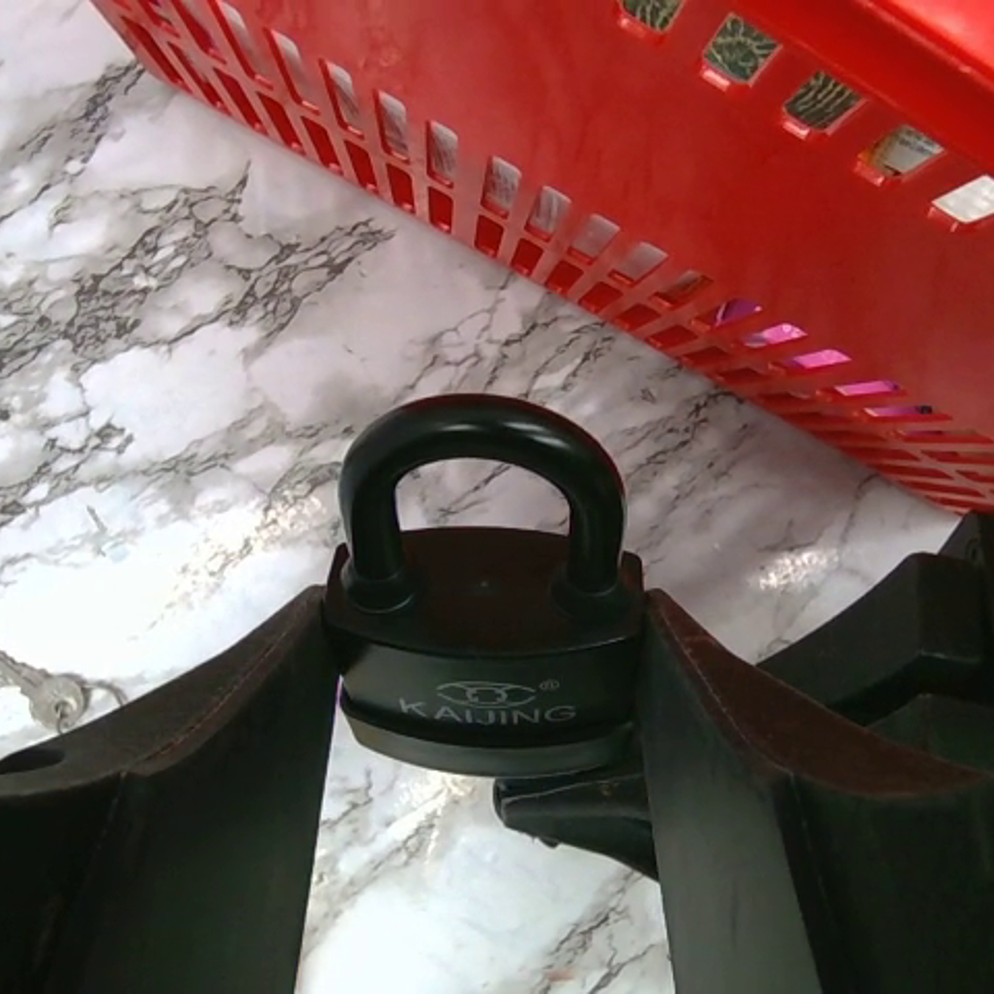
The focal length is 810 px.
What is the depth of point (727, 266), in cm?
19.9
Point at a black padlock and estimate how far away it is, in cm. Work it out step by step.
Pixel: (487, 642)
Opposite edges: (328, 586), (640, 586)
Apparent size = 640 - 328 = 312 px
Physical size: about 5.3 cm
Depth = focal length * physical size / apparent size = 810 * 5.3 / 312 = 13.8 cm
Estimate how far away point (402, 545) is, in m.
0.136
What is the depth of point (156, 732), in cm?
8.3
